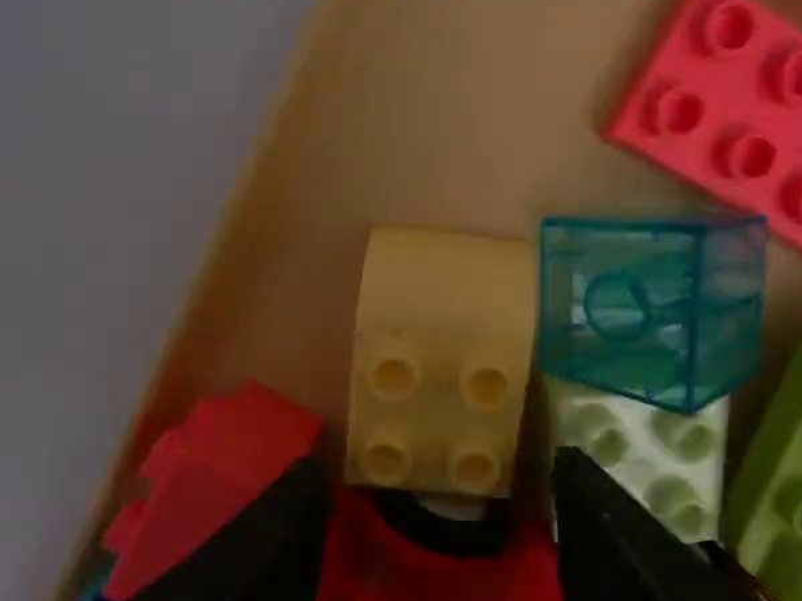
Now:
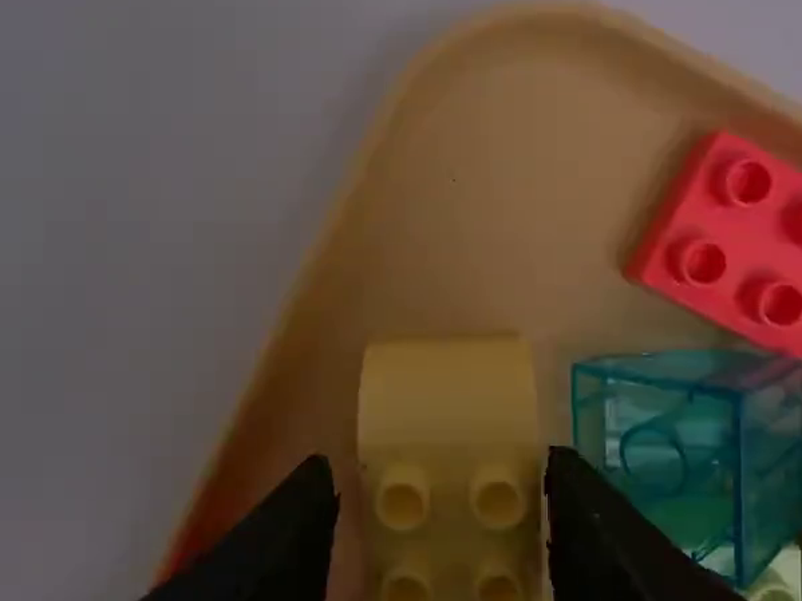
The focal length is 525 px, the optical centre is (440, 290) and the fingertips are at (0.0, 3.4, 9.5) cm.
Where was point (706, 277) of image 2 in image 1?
[678, 129]
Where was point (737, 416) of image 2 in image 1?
[698, 250]
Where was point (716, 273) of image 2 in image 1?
[690, 125]
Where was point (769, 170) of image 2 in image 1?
[751, 15]
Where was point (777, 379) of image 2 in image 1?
[740, 225]
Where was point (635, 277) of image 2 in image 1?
[609, 134]
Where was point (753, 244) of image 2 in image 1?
[729, 94]
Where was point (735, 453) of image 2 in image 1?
[694, 286]
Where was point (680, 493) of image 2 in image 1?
[639, 335]
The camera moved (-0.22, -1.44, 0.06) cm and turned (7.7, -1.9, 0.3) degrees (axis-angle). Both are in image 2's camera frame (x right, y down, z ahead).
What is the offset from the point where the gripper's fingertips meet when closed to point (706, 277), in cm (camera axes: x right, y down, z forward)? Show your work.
Same point in image 1: (678, 129)
Lens distortion: small
Corrected for the turn = (678, 129) rotated by (-7.7, 1.9, -0.3) degrees = (691, 200)
Disparity in y = 200 - 277 = -77 px
Pixels from centre = 200 - 290 = -90 px
Depth = (focal length * move down - pixels from centre * move ahead) / disparity = (525 * (-1.44) - (-90) * 0.06) / (-77) = (-756 - (-5.4)) / (-77) = -750.6 / (-77) = 9.7 cm
Right of the camera = (x - centre x) * depth / focal length = (706 - 440) * 9.7 / 525 = 4.9 cm
Down from the camera = (y - centre y) * depth / focal length = (277 - 290) * 9.7 / 525 = -0.2 cm
Offset = (right, down, depth) - fingertips = (4.9, -0.2, 9.7) - (0.0, 3.4, 9.5) = (4.9, -3.6, 0.2) cm
Between the fingers? no
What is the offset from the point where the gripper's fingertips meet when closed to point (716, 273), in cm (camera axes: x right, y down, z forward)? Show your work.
Same point in image 1: (690, 125)
Lens distortion: small
Corrected for the turn = (690, 125) rotated by (-7.7, 1.9, -0.3) degrees = (702, 197)
Disparity in y = 197 - 273 = -76 px
Pixels from centre = 197 - 290 = -93 px
Depth = (focal length * move down - pixels from centre * move ahead) / disparity = (525 * (-1.44) - (-93) * 0.06) / (-76) = (-756 - (-5.58)) / (-76) = -750.42 / (-76) = 9.9 cm
Right of the camera = (x - centre x) * depth / focal length = (716 - 440) * 9.9 / 525 = 5.2 cm
Down from the camera = (y - centre y) * depth / focal length = (273 - 290) * 9.9 / 525 = -0.3 cm
Offset = (right, down, depth) - fingertips = (5.2, -0.3, 9.9) - (0.0, 3.4, 9.5) = (5.2, -3.7, 0.4) cm
Between the fingers? no
